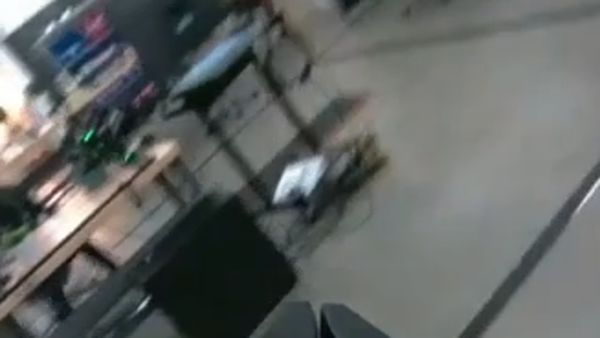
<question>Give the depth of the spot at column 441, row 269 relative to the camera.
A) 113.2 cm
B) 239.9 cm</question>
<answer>B</answer>
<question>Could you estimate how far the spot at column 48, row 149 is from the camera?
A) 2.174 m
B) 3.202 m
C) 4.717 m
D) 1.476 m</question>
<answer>B</answer>
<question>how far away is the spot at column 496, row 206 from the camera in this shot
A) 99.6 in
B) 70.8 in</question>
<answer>A</answer>
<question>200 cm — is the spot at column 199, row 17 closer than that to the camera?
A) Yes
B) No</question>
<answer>B</answer>
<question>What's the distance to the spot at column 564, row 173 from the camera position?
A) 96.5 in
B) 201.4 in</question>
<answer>A</answer>
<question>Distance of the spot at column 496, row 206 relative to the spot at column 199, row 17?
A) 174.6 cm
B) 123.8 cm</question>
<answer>A</answer>
